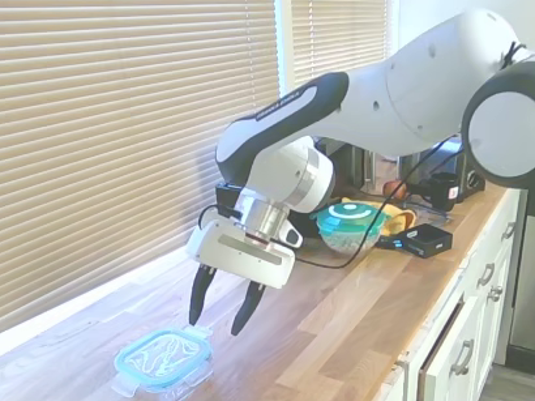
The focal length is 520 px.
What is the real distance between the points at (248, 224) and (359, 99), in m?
0.311
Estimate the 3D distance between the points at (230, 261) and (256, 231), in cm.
6.4
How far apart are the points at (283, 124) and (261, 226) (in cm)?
22.5
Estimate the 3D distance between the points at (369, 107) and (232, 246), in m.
0.345
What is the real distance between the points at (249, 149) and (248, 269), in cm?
23.9
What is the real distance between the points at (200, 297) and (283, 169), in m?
0.250
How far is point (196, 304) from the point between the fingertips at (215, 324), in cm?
5.7
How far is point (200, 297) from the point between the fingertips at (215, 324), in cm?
6.8
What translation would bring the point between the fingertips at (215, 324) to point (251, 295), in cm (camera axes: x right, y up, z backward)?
5.7, 4.7, -1.8
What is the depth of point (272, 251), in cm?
87.3
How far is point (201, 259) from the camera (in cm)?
78.8
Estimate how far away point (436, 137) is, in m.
0.556
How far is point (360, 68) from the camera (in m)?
0.580
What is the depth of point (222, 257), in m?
0.810
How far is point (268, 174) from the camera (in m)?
0.708
